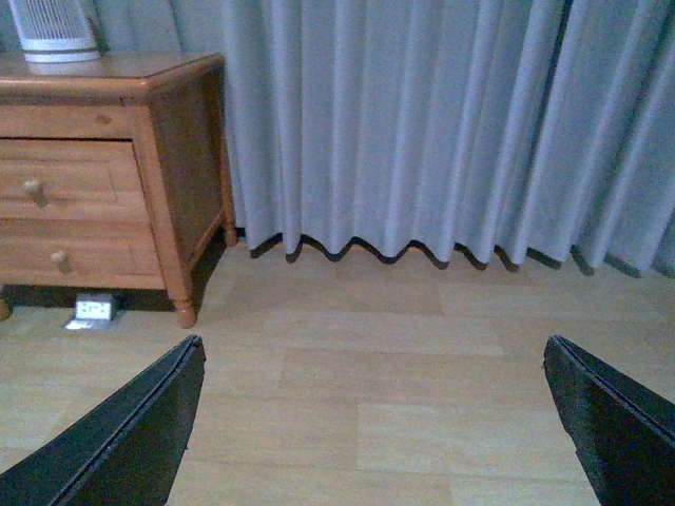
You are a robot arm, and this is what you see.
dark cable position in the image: not in the image
